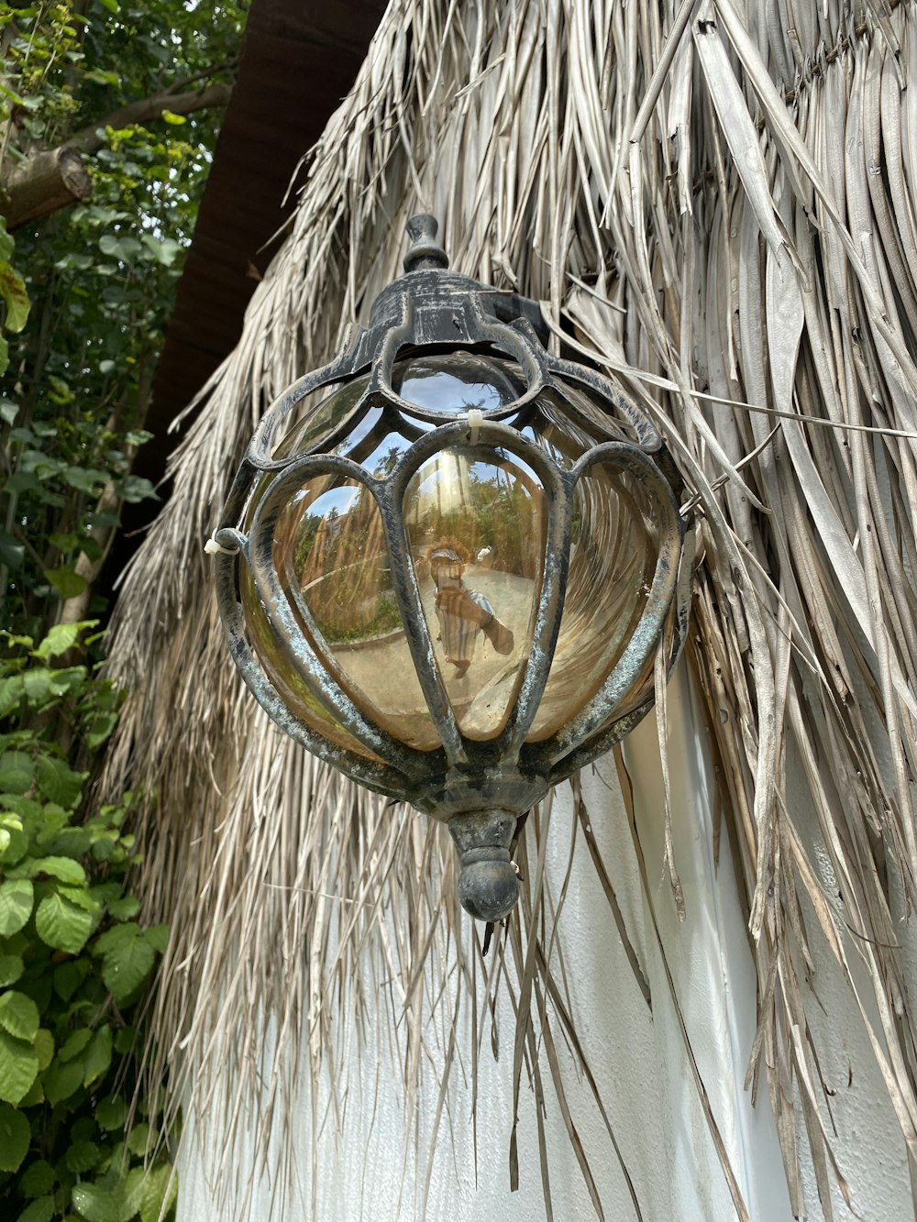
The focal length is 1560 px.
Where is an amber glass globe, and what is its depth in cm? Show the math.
Location: (453, 554)
Edge pixels: (255, 649), (629, 473)
Size in pixels = √((629 - 255)² + (649 - 473)²) = 413 px
Actual size ≈ 22.7 cm
Depth = focal length · actual size / size in pixels = 1560 · 22.7 / 413 = 85.7 cm
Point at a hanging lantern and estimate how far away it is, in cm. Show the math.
Location: (453, 564)
Edge pixels: (424, 216), (482, 916)
Size in pixels = √((482 - 424)² + (916 - 216)²) = 702 px
Actual size ≈ 38.8 cm
Depth = focal length · actual size / size in pixels = 1560 · 38.8 / 702 = 86.2 cm
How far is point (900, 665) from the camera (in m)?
0.872
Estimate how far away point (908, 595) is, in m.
0.880
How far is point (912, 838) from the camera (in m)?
0.828
